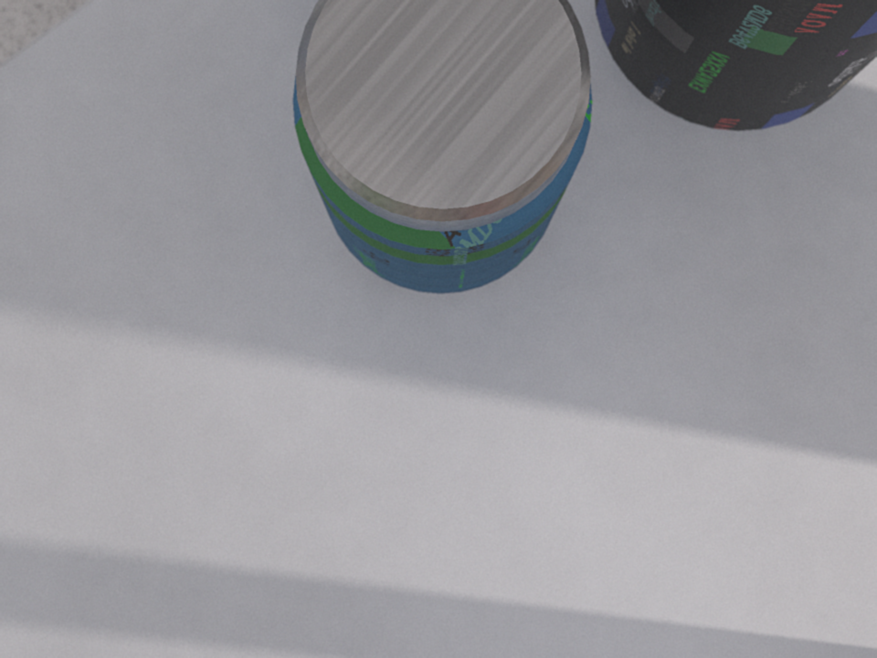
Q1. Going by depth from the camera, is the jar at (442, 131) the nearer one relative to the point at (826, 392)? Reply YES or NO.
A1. YES

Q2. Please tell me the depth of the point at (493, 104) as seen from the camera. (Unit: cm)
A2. Looks like 25.0 cm.

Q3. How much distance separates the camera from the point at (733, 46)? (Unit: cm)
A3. Approximately 28.5 cm.

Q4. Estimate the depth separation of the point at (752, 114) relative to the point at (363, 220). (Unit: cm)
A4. Roughly 6.1 cm farther from the camera.

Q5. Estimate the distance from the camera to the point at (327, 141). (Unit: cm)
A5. It's roughly 25.0 cm from the lens.

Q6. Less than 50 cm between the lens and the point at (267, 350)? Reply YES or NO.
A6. YES

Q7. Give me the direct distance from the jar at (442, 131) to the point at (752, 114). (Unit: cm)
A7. The distance is about 11.0 cm.

